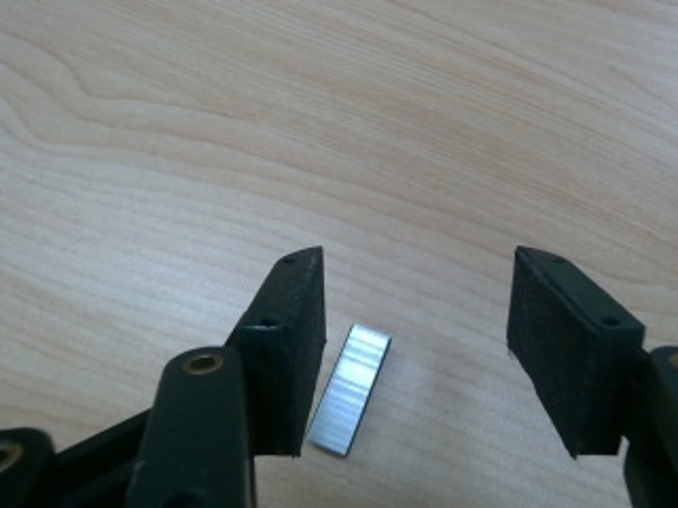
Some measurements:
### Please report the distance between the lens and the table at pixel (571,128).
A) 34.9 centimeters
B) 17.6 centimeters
B

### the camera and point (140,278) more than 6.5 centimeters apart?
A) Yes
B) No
A

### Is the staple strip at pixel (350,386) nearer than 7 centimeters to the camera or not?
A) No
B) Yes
A

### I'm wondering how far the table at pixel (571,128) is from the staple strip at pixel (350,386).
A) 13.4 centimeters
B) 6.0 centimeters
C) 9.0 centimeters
A

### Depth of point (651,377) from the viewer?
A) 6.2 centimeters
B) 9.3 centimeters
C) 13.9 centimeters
A

